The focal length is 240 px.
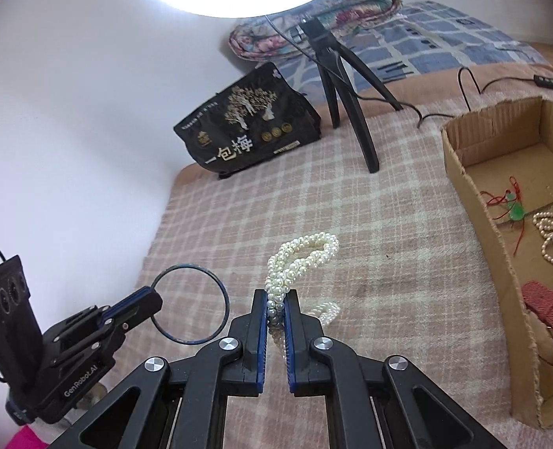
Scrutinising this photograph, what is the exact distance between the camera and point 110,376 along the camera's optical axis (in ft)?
1.13

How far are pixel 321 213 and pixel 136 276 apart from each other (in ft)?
1.44

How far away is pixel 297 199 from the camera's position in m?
0.32

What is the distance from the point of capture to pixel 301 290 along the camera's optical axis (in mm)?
239

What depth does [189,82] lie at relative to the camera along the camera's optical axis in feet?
2.19

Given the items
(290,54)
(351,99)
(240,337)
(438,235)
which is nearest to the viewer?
(240,337)

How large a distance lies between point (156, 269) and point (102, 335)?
0.33 m

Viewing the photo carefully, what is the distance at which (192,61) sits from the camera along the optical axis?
0.68m

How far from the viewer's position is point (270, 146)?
0.39 meters

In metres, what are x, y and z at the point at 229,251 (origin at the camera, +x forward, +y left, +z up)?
(0.337, 0.066, -0.038)

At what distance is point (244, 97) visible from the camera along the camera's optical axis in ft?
1.11

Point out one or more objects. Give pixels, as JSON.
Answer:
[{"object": "multi-strand pearl necklace", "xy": [304, 254]}, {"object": "cardboard box", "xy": [489, 248]}]

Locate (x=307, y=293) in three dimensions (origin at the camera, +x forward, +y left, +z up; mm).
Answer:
(232, -31, -69)

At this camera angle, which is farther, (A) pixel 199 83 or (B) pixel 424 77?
(A) pixel 199 83

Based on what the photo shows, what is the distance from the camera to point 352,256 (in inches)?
8.95

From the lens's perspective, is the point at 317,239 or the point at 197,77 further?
the point at 197,77

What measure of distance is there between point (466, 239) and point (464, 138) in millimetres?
99

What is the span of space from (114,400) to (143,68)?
2.548 feet
